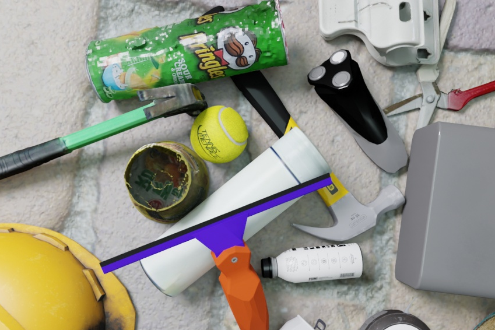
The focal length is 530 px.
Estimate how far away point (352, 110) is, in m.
0.601
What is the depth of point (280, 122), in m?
0.624
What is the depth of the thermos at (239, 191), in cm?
59.5
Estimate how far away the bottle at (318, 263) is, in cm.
62.5
